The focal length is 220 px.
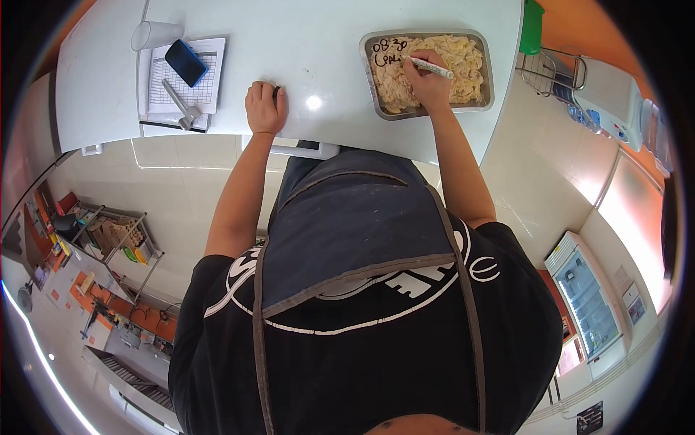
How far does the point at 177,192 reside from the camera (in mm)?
1667

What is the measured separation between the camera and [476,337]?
13.0 cm

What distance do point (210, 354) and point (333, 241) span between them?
0.157 m

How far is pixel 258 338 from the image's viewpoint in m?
0.160

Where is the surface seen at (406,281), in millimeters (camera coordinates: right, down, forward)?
(56, 45, 177)

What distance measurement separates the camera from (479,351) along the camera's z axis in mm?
125

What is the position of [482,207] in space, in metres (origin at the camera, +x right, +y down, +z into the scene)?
(0.285, -0.040, 0.376)

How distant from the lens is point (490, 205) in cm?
37.4

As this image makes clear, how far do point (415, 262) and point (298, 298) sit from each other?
9.2 cm

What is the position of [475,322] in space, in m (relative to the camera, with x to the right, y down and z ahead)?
(0.105, 0.073, 0.136)

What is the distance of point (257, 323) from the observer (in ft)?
0.547

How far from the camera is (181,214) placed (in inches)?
72.72

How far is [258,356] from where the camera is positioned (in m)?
0.152

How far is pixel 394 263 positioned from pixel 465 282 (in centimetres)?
6.4

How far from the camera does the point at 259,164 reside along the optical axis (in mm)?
442
